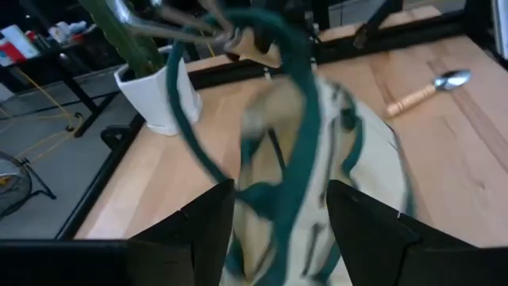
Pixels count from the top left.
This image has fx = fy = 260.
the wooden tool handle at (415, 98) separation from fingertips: 417 millimetres
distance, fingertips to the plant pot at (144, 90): 447 millimetres
